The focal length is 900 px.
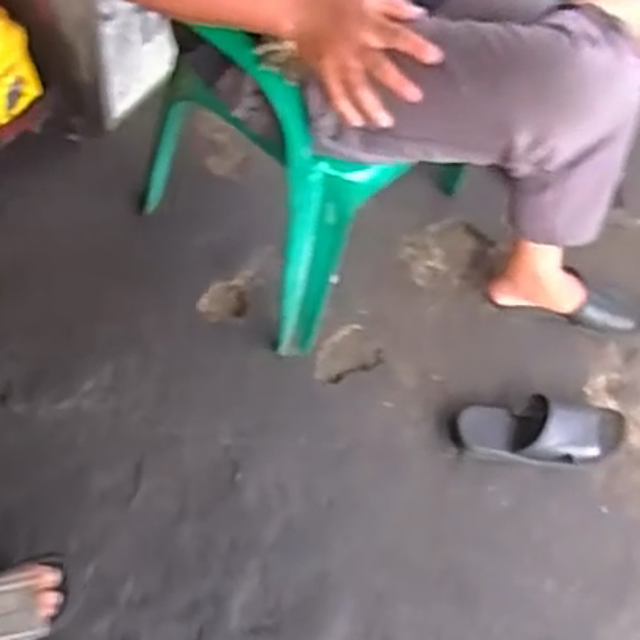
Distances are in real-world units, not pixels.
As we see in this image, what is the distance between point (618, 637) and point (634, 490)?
242mm

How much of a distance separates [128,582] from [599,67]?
0.944 meters

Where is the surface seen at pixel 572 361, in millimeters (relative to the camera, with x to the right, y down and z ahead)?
(437, 75, 1624)

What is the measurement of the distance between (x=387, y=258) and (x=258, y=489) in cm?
51.6

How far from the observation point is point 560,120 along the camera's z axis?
94.0 cm

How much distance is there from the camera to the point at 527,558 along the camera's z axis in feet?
4.647

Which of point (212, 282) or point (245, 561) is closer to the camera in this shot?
point (245, 561)

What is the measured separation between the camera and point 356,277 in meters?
1.678

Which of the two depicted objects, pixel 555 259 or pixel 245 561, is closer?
pixel 245 561

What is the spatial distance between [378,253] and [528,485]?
1.651ft

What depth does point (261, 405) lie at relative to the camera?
58.64 inches

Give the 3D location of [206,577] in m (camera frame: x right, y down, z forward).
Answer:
(-0.178, 0.403, 1.370)

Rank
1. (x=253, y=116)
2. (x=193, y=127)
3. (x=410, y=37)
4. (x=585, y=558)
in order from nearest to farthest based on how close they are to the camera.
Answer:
(x=410, y=37) → (x=253, y=116) → (x=585, y=558) → (x=193, y=127)

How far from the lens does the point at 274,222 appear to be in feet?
5.615

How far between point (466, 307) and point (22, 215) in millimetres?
842

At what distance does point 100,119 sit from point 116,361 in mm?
477

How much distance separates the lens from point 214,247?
64.25 inches

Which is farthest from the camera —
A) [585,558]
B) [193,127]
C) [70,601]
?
[193,127]

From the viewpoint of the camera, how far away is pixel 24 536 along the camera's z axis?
4.514 feet

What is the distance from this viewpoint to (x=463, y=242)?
5.659 feet

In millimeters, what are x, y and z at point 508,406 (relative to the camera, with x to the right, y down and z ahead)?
(309, 147, 1526)

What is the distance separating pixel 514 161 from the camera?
979mm

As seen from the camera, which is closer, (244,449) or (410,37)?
(410,37)
